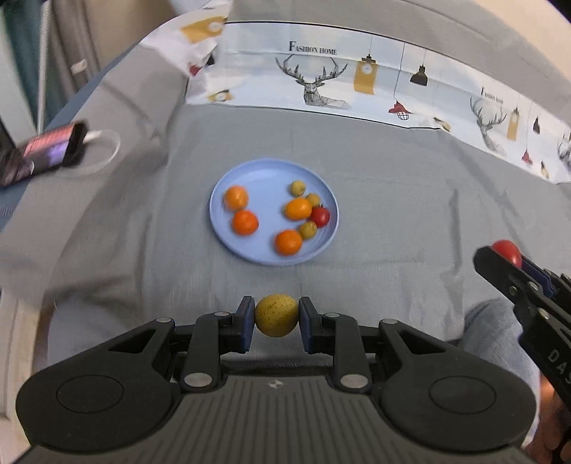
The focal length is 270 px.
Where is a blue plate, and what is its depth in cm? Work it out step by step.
Position in the image: (250, 175)
Edges: (208, 212), (338, 212)
Size in the image = 338 - 208 = 130 px
Physical size: about 19.6 cm
Distance from the camera = focal length * physical size / size in the image = 270 * 19.6 / 130 = 40.7 cm
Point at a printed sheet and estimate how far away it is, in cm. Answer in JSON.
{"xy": [357, 82], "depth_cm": 62.5}
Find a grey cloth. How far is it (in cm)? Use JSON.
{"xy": [393, 200], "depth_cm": 45.9}
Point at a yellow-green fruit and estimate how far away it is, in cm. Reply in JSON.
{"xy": [276, 315], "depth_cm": 12.4}
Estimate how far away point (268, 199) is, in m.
0.421
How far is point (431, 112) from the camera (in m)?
0.629
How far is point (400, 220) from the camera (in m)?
0.438
